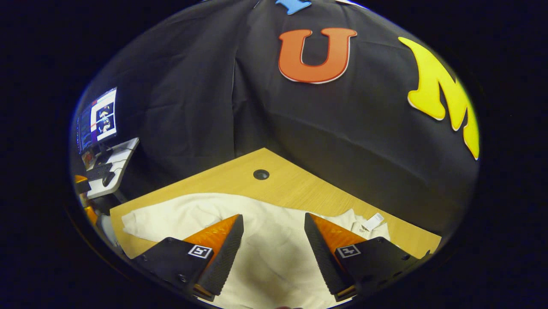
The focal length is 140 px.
Say the depth of the spot at x=187, y=138. Measure in centimetres. About 68.6 centimeters.
Say the depth of the spot at x=375, y=156. Measure in centimetres. About 30.0 centimeters.
Say the depth of the spot at x=203, y=149. Measure in centimetres. About 74.5 centimeters.
Say the depth of the spot at x=251, y=205. Measure in centimetres. About 32.2 centimeters.
